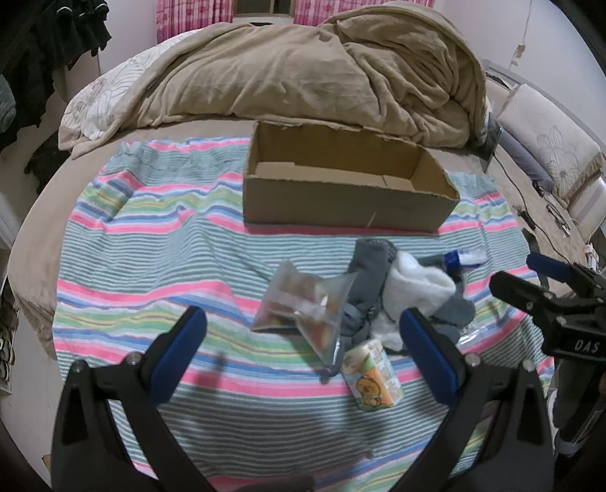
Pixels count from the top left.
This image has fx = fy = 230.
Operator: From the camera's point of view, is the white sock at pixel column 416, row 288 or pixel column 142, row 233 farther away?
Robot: pixel column 142, row 233
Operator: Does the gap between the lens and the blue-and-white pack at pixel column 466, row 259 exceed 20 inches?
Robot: no
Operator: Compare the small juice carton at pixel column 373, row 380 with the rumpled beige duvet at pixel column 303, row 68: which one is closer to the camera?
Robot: the small juice carton
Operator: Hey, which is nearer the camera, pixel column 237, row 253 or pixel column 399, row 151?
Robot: pixel column 237, row 253
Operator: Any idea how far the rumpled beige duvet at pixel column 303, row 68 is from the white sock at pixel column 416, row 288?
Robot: 19.1 inches
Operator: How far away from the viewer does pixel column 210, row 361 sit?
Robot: 5.7 inches
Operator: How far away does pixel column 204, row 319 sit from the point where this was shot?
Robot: 4.1 inches
